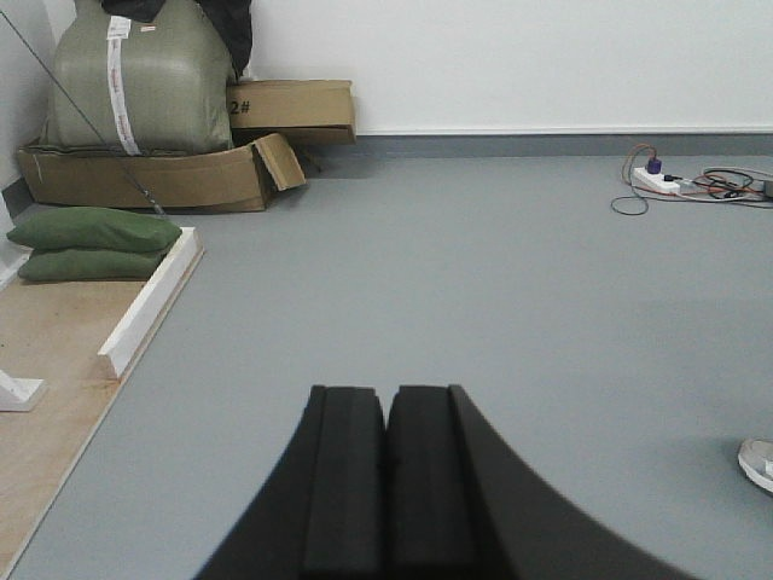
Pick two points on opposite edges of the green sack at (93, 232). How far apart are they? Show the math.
Actual size ≈ 12.5 cm
Edges: (93, 248), (94, 208)
Size in pixels = √((94 - 93)² + (248 - 208)²) = 40 px
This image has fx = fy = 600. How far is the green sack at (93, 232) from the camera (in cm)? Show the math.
Depth = focal length × actual size / size in pixels = 600 × 12.5 / 40 = 187.5 cm
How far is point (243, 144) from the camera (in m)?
2.411
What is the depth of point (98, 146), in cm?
211.1
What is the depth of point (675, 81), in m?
2.527
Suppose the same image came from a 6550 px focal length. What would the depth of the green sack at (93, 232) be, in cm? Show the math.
Depth = focal length × actual size / size in pixels = 6550 × 12.5 / 40 = 2046.9 cm
